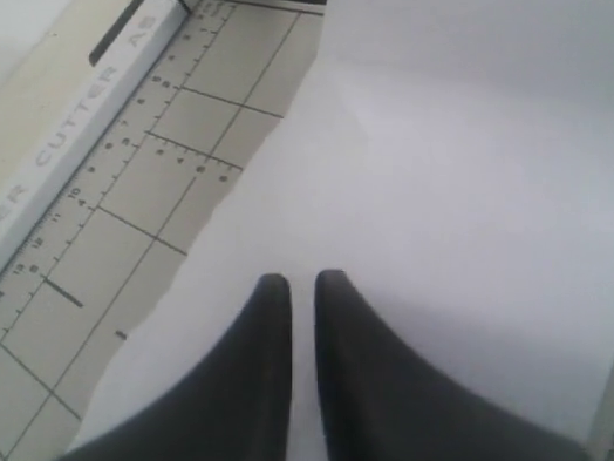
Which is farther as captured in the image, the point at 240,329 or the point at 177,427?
the point at 240,329

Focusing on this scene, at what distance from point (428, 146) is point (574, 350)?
55 millimetres

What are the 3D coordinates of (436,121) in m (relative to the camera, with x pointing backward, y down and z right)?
(-0.141, -0.027, 0.032)

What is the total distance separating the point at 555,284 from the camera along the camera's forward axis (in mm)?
117

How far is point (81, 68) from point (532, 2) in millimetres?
241

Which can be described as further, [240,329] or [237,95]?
[237,95]

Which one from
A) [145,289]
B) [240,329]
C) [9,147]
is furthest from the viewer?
[9,147]

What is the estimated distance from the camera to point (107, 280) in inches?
6.66

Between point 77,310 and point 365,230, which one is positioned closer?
point 365,230

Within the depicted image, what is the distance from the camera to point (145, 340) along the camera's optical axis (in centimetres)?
15.4

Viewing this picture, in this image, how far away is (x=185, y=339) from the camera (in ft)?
0.482

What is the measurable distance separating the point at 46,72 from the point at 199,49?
0.153 metres

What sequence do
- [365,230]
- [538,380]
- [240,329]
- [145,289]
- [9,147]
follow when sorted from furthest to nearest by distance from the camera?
1. [9,147]
2. [145,289]
3. [365,230]
4. [538,380]
5. [240,329]

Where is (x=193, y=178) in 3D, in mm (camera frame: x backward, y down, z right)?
(-174, -16, -35)

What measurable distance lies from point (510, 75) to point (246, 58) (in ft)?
0.294

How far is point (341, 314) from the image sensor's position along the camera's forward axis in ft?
0.304

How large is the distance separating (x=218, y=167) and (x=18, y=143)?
16.8cm

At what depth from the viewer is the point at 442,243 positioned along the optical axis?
0.129 meters

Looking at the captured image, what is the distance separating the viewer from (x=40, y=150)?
0.196 metres

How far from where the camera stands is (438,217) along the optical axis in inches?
5.18

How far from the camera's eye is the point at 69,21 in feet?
1.050

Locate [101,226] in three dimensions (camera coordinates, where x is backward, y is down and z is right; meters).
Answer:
(-0.179, -0.001, -0.066)

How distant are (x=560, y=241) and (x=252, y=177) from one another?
0.082 metres
